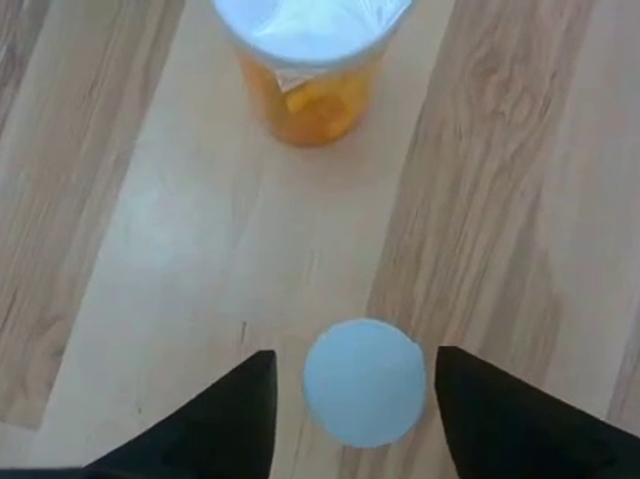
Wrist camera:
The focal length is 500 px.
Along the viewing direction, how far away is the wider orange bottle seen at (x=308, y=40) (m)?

It's 0.101 meters away.

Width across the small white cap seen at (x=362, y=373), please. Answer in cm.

The small white cap seen at (x=362, y=373): about 2.4 centimeters.

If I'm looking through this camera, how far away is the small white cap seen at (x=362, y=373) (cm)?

It's 9.9 centimeters away.

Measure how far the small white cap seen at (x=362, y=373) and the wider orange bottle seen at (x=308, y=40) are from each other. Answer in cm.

Roughly 6.8 centimeters.

